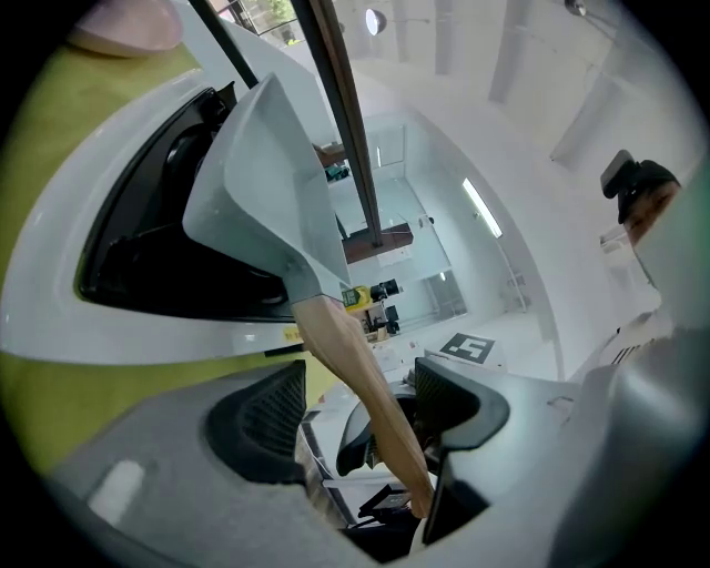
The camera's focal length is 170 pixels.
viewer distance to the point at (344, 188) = 357 cm
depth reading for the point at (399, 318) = 606 cm
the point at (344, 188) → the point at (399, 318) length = 475 cm
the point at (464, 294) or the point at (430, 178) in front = the point at (464, 294)
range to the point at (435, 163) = 322 cm
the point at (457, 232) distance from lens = 307 cm
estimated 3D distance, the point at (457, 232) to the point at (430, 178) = 149 cm
